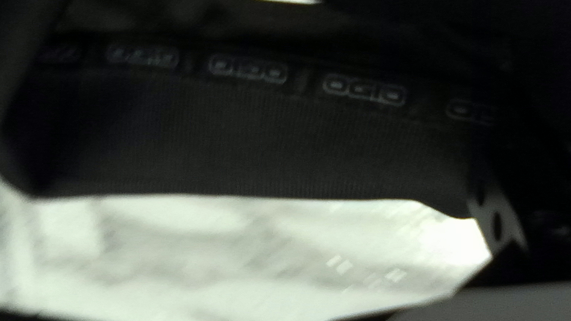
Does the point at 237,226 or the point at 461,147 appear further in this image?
the point at 237,226

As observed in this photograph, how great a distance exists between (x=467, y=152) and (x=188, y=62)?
74mm

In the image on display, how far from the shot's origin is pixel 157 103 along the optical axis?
0.541ft

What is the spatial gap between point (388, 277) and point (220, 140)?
11.2 cm

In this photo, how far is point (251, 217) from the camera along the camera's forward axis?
0.774 feet

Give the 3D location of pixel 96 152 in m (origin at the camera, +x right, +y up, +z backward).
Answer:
(-0.049, 0.002, -0.169)

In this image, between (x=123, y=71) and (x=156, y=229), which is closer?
(x=123, y=71)

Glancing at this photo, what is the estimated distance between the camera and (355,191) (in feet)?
0.56

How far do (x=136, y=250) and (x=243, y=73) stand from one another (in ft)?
0.37

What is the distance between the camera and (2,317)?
28.0 cm

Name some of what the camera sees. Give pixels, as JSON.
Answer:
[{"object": "lettered band", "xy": [250, 68]}]

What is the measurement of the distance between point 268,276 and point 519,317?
0.18 m

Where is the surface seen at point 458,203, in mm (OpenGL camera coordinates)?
(46, -11, -174)

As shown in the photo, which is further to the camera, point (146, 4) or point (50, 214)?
point (50, 214)

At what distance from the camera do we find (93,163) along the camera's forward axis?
17.0 centimetres

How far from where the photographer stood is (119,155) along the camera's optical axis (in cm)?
16.9

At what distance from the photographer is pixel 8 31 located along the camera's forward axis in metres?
0.15

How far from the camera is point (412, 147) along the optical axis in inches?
6.51
